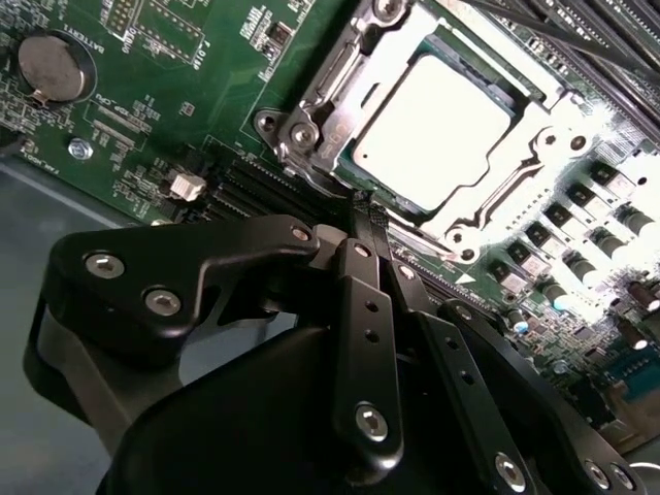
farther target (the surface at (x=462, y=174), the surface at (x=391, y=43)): surface at (x=462, y=174)
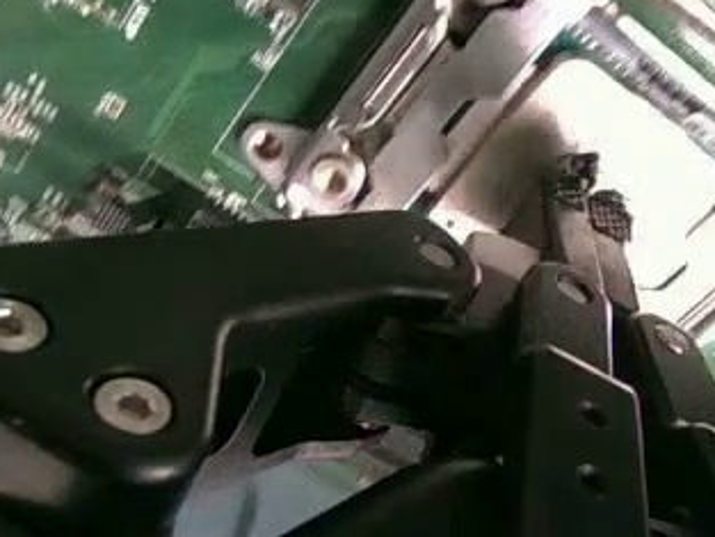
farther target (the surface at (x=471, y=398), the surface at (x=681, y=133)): surface at (x=681, y=133)
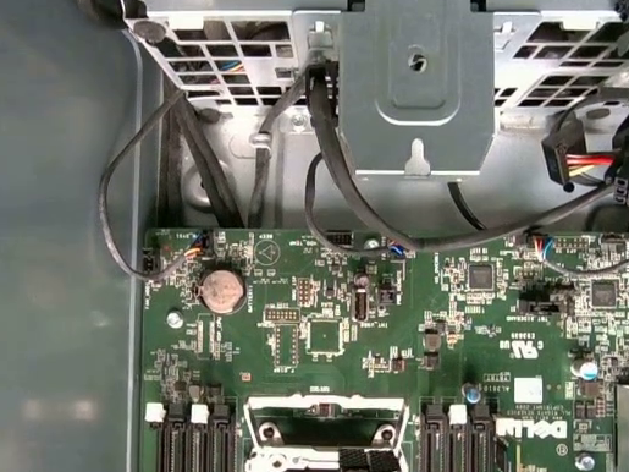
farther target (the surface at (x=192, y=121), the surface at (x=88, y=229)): surface at (x=192, y=121)
